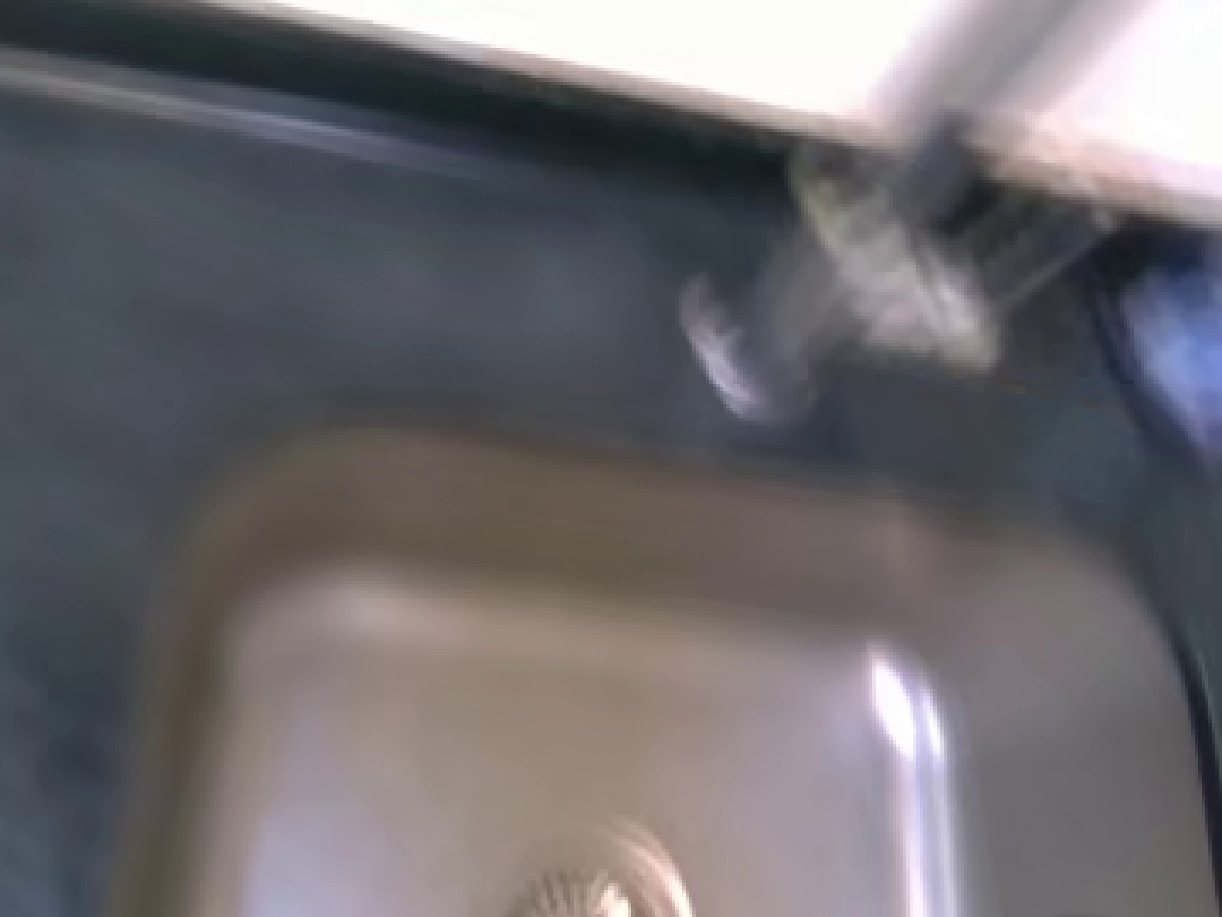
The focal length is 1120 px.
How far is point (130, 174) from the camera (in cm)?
44.7
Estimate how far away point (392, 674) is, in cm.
40.4
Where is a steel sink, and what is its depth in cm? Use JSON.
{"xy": [419, 728], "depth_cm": 39.9}
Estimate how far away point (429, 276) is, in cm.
45.6
